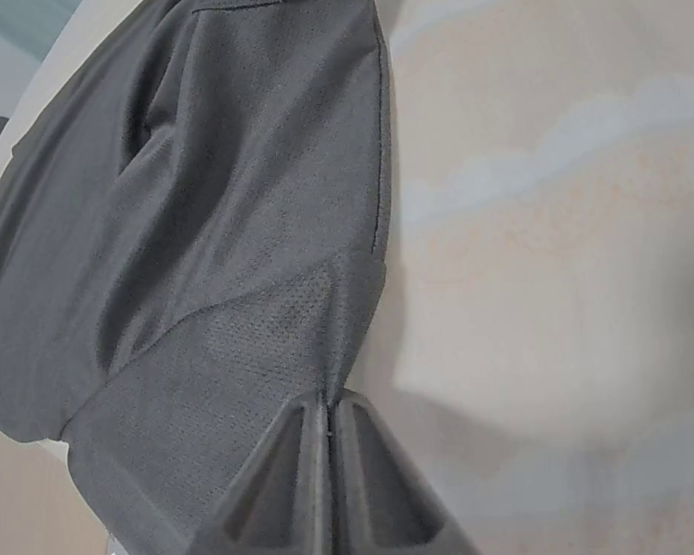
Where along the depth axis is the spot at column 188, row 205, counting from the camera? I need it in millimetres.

Roughly 143 millimetres.

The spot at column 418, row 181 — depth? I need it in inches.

I'd say 4.4 inches.

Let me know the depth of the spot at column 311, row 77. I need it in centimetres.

It's 12.8 centimetres away.

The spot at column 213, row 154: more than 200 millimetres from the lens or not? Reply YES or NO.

NO

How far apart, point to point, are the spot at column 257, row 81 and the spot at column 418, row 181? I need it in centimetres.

About 8.0 centimetres.

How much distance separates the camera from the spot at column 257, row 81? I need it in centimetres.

13.8 centimetres from the camera.

